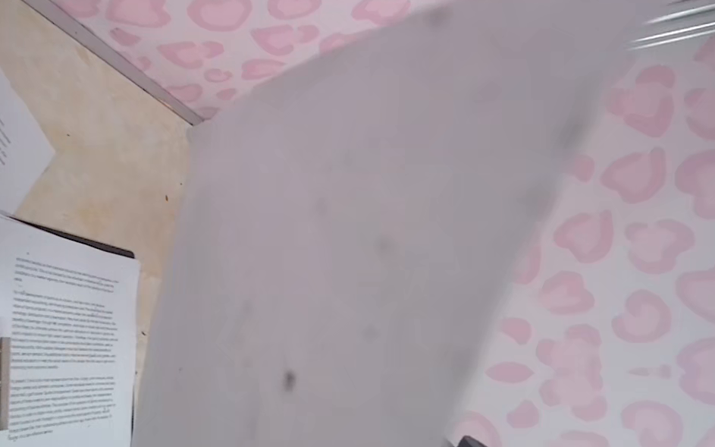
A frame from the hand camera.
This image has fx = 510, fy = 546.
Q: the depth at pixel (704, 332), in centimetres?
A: 70.7 cm from the camera.
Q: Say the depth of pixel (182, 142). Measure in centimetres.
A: It's roughly 71.0 cm from the lens.
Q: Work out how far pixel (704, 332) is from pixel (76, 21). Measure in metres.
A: About 0.785 m apart.
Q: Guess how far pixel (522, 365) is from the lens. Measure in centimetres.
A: Approximately 73.1 cm.
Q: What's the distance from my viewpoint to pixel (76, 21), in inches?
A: Roughly 20.6 in.
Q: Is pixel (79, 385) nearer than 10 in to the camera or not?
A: no
